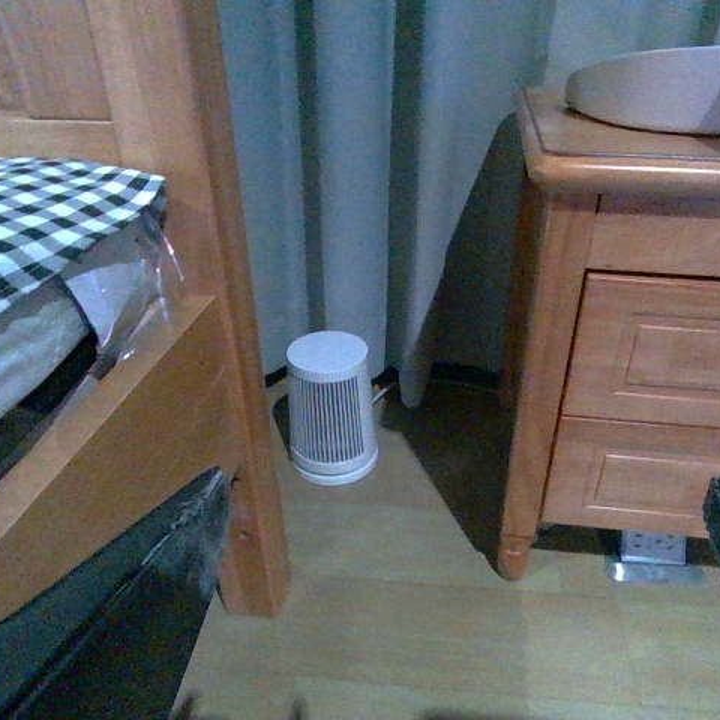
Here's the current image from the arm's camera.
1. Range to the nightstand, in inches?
roughly 19.3 inches
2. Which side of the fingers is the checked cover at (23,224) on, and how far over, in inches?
7.9 inches left
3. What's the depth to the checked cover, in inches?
roughly 11.6 inches
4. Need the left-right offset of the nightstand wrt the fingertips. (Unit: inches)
7.5 inches right
